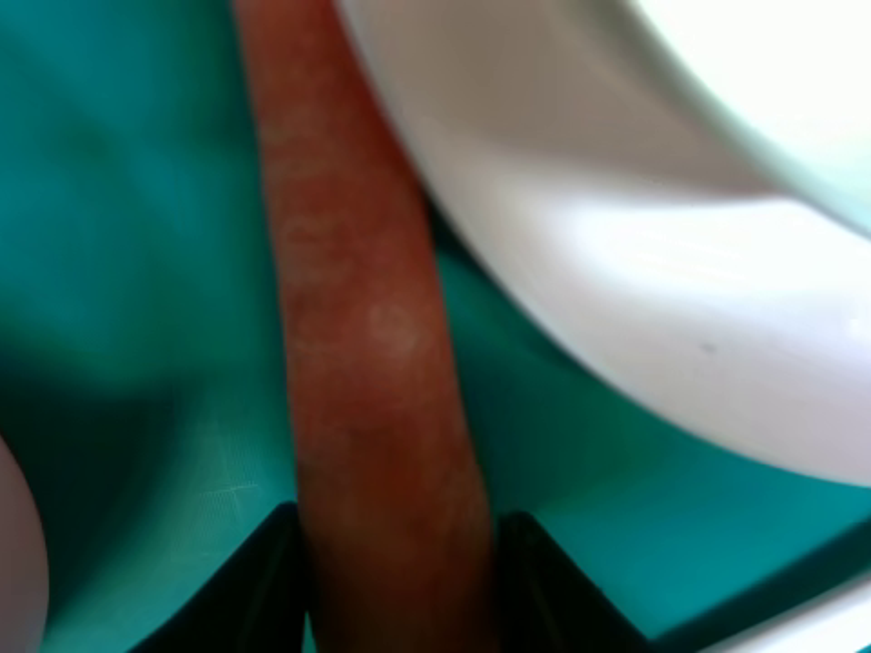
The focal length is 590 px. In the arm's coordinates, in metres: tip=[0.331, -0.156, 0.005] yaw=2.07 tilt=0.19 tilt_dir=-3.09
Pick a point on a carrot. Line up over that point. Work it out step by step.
Carrot: at (392, 499)
Spot straight below the gripper: (398, 536)
Gap right in the image ≈ -0.002 m
Gap up in the image ≈ 0.013 m
Image right, in the arm's axes = (cos(yaw), sin(yaw)) = (cos(2.07), sin(2.07)) = (-0.479, 0.878)
Image up, in the arm's axes = (-sin(yaw), cos(yaw)) = (-0.878, -0.479)
Move = gap right · image right + gap up · image up = -0.002 · (-0.479, 0.878) + 0.013 · (-0.878, -0.479) = (-0.010, -0.008) m
Goal = tip + move = (0.331, -0.156) + (-0.010, -0.008) = (0.321, -0.164) m
Length of the move = √((-0.010)² + (-0.008)²) = 0.013 m
Lined up to begin with (within 0.02 m)? 0.013 < 0.02, so yes
